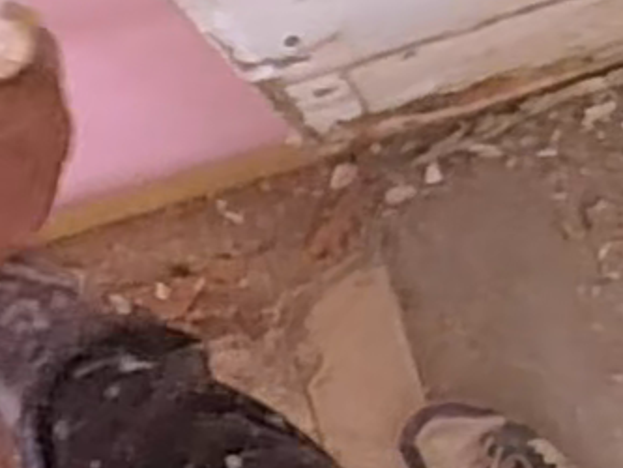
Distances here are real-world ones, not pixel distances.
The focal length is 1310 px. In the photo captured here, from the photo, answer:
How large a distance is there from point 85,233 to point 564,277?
0.503 meters

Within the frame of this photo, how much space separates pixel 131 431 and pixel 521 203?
3.227 ft

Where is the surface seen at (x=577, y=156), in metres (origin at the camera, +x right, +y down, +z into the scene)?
(0.280, -0.083, 1.375)

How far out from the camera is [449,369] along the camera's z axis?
1.422m

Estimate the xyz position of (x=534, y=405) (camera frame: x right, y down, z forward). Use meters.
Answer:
(0.237, 0.184, 1.393)

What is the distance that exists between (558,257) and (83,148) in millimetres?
497

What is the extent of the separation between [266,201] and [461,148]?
213mm

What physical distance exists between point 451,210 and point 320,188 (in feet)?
0.463

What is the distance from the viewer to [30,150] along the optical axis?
0.532 meters

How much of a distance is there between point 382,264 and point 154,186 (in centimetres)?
25.0

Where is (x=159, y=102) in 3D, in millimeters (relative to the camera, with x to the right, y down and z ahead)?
(-150, -134, 1388)

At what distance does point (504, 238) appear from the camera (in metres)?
1.395

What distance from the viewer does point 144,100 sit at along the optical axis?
1386mm

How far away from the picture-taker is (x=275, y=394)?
1.437 meters

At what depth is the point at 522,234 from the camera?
138.9cm

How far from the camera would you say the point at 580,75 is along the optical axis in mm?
1373

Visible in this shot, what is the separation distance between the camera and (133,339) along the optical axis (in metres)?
0.467

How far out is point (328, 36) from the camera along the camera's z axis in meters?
1.020

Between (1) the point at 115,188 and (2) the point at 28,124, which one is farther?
(1) the point at 115,188
